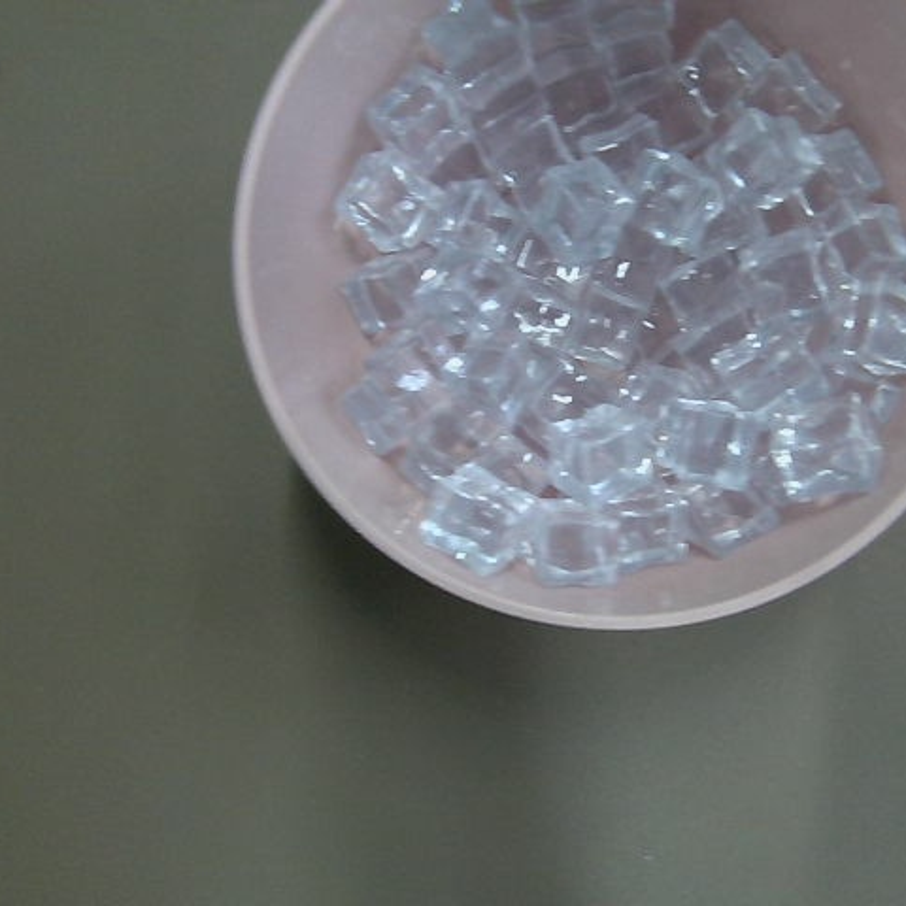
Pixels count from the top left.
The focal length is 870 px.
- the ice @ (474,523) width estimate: 2.9cm
